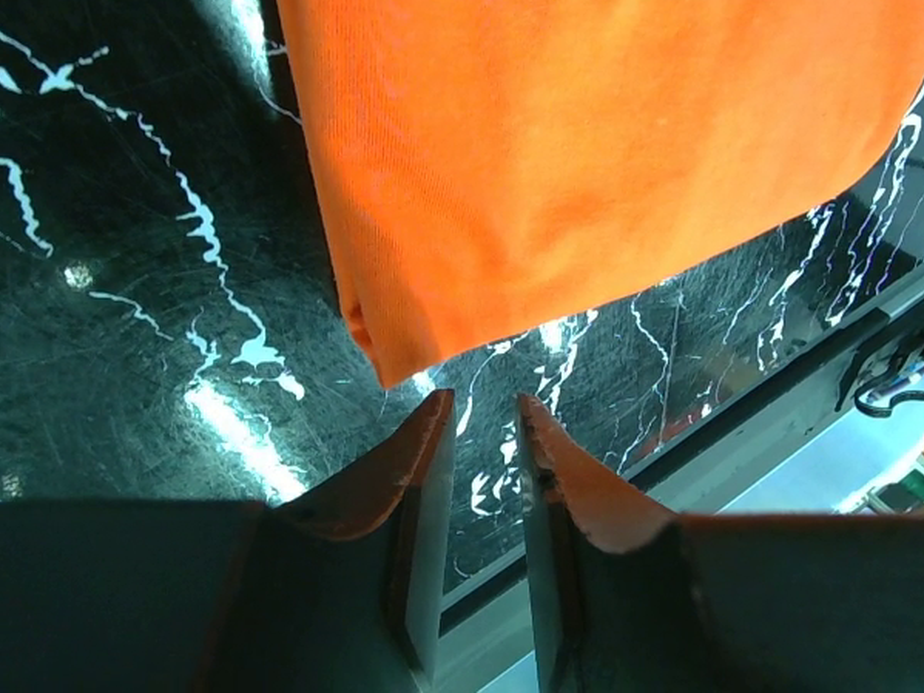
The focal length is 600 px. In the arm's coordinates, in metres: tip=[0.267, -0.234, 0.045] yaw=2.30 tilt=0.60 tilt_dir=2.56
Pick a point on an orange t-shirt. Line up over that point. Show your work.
Orange t-shirt: at (543, 130)
Spot straight below the gripper: (419, 328)
Gap right in the image ~ 0.026 m
Gap up in the image ~ 0.059 m
Image right, in the arm's axes = (cos(yaw), sin(yaw)) = (cos(2.30), sin(2.30)) = (-0.666, 0.746)
Image up, in the arm's axes = (-sin(yaw), cos(yaw)) = (-0.746, -0.666)
Move = gap right * image right + gap up * image up = 0.026 * (-0.666, 0.746) + 0.059 * (-0.746, -0.666) = (-0.061, -0.020) m
Target = tip + move = (0.267, -0.234) + (-0.061, -0.020) = (0.206, -0.254) m
Distance to move = sqrt((-0.061)**2 + (-0.020)**2) = 0.064 m
Lined up to begin with (within 0.02 m)? 0.064 >= 0.02, so no
